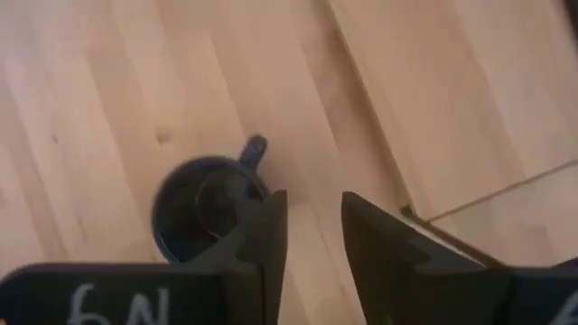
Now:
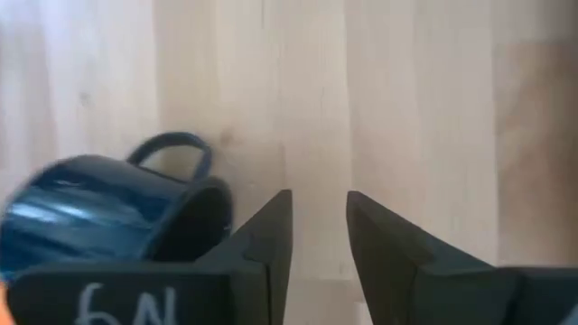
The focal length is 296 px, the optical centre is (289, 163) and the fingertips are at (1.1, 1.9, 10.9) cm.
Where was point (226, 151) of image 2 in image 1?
[163, 144]
